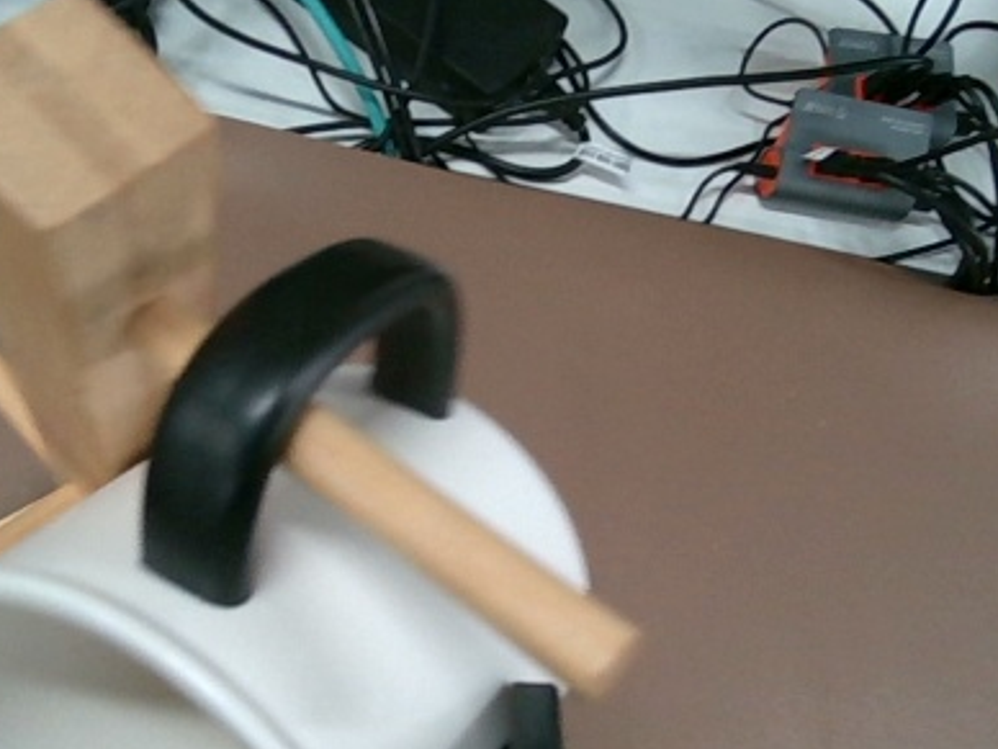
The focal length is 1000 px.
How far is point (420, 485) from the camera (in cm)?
14.4
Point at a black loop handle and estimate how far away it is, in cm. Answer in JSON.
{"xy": [243, 395], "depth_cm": 12.5}
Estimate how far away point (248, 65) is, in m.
0.538
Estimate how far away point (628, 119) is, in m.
0.599
